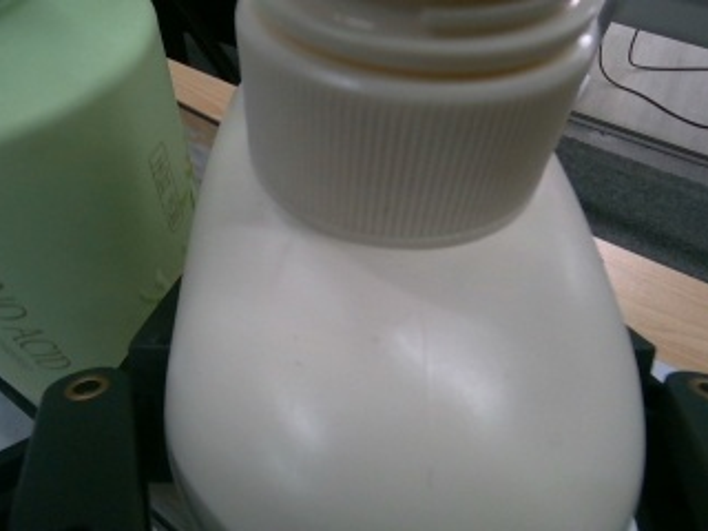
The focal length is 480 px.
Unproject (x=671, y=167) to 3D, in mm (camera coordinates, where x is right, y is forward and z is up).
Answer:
(863, 1363, 269)

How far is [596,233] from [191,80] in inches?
42.01

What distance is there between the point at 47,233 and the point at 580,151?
1.492 meters

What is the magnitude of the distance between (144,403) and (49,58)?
0.062 meters

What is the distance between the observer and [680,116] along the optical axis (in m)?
1.513

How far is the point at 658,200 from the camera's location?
1280 mm

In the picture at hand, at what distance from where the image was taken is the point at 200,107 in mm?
404

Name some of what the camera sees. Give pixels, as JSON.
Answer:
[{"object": "cream bottle", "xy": [397, 366]}]

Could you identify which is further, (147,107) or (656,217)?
(656,217)

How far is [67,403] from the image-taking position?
67mm

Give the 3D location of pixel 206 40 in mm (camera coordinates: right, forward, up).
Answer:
(-401, 1280, 612)

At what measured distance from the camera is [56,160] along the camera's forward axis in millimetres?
81

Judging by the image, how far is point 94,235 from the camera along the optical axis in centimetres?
9.7

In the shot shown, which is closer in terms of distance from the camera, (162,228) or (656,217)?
(162,228)

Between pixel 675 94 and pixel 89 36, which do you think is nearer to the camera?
pixel 89 36

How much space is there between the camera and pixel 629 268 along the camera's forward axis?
1.098 ft

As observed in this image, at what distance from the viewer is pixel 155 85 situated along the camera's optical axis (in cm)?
9.7
